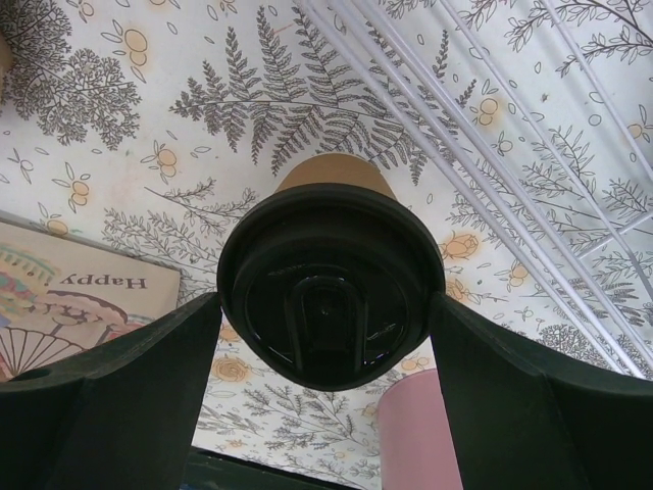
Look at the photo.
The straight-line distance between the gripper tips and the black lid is 1.6 centimetres.
